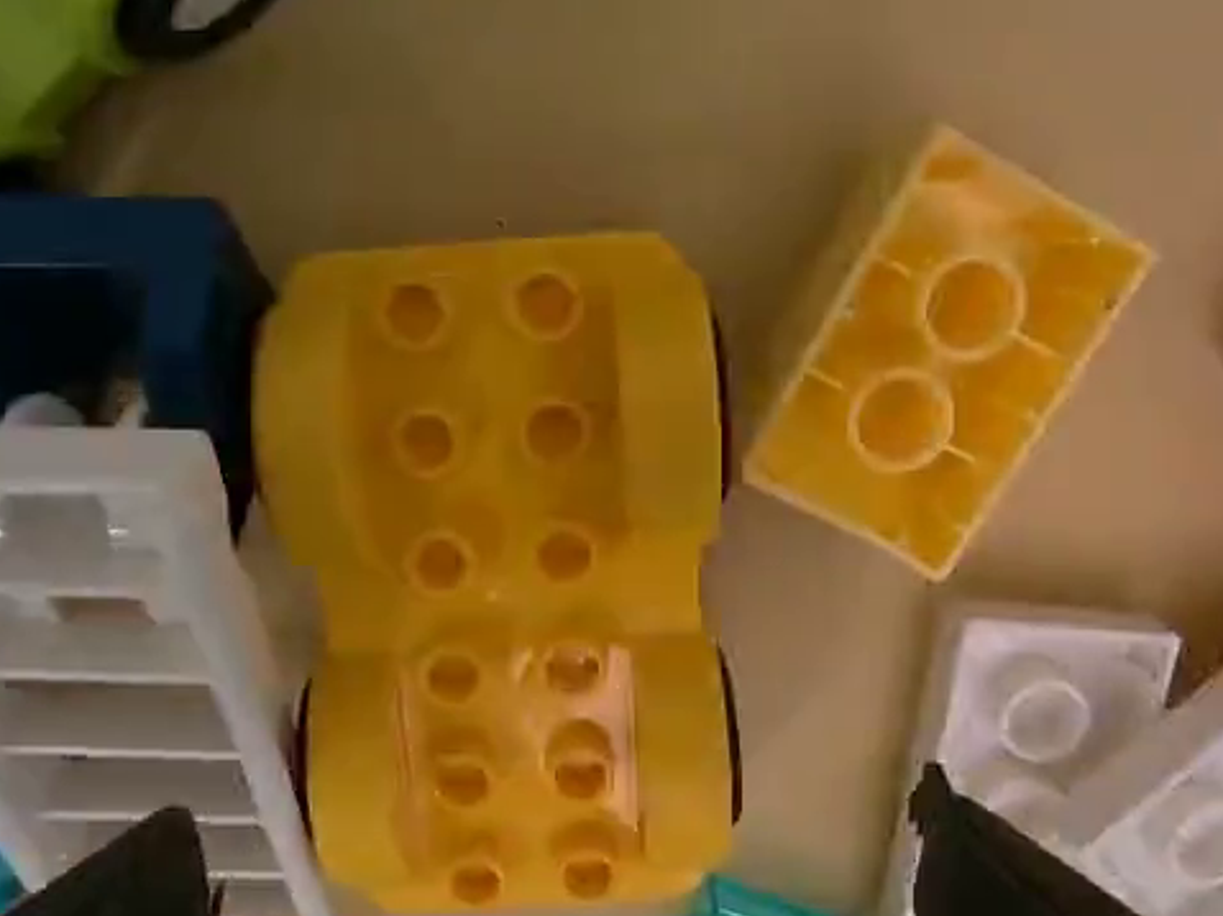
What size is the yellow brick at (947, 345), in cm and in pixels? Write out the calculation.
Physical span ≈ 4.7 cm
Opposite edges: (837, 522), (1046, 188)
Span in pixels = sqrt((1046 - 837)^2 + (522 - 188)^2) = 394 px
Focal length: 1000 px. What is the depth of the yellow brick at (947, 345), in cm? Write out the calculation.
Distance from the camera = focal length * physical span / span in pixels = 1000 * 4.7 / 394 = 11.9 cm
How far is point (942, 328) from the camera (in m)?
0.126
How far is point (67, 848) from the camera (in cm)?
14.1
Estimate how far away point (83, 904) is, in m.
0.072
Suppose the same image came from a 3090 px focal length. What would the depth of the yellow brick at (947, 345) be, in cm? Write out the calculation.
Distance from the camera = focal length * physical span / span in pixels = 3090 * 4.7 / 394 = 36.9 cm
